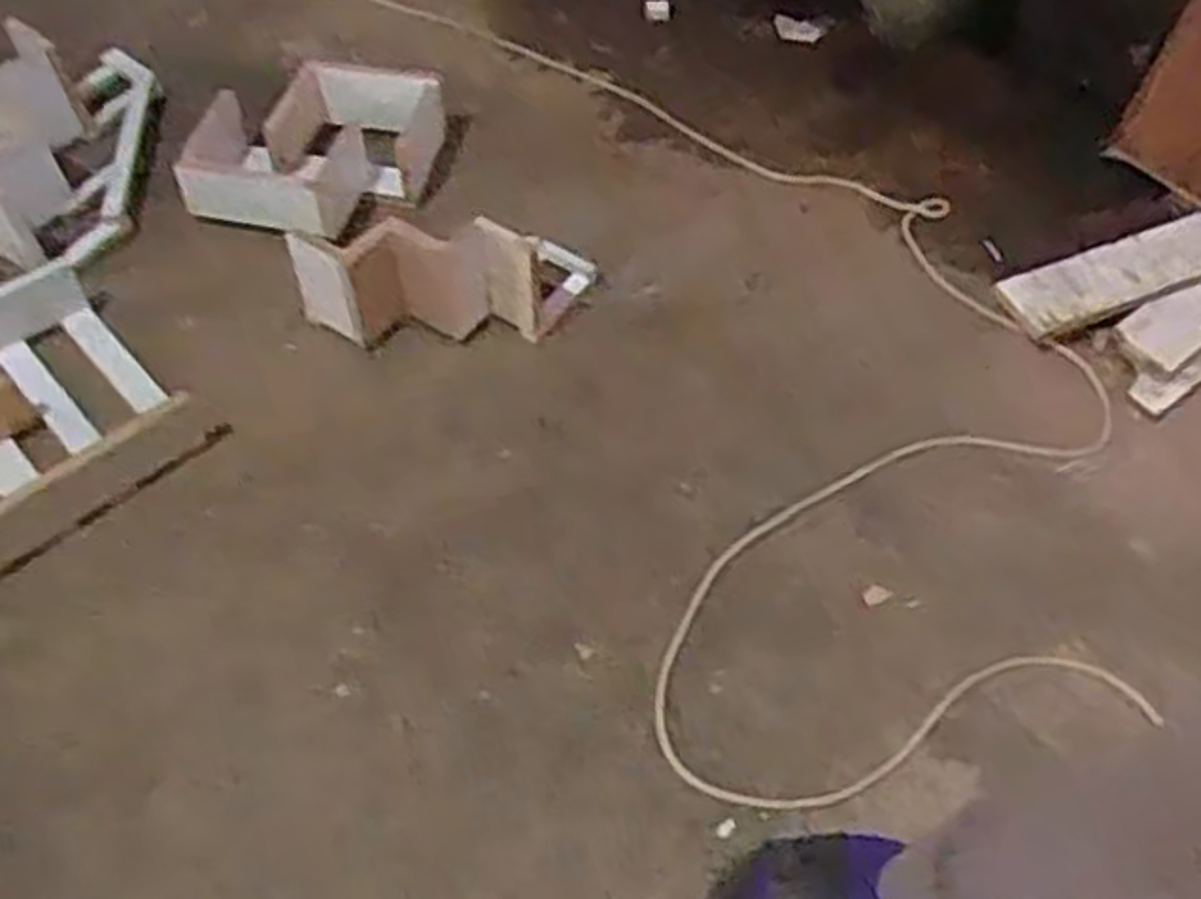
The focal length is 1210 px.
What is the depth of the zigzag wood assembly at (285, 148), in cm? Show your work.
Edge pixels: (188, 135), (436, 162)
Physical size ~ 35.4 cm
Size in the image = sqrt((436 - 188)**2 + (162 - 135)**2) = 249 px
Distance = focal length * physical size / size in the image = 1210 * 35.4 / 249 = 172.0 cm
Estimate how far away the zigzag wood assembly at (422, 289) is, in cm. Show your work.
Edge pixels: (296, 282), (598, 274)
Physical size ~ 38.3 cm
Size in the image = sqrt((598 - 296)**2 + (282 - 274)**2) = 302 px
Distance = focal length * physical size / size in the image = 1210 * 38.3 / 302 = 153.5 cm
